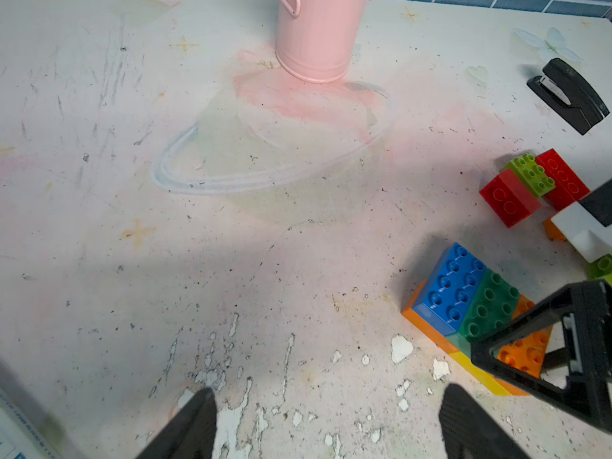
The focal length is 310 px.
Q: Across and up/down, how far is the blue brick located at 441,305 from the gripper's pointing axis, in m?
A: Shift 0.084m right and 0.074m down.
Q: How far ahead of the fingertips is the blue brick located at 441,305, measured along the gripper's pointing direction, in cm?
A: Roughly 11.5cm.
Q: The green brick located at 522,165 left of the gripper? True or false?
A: false
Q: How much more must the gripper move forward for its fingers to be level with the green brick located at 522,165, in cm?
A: Approximately 26.5cm.
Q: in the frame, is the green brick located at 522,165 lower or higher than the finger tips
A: The green brick located at 522,165 is higher in the frame.
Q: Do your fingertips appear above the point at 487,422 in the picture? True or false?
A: True.
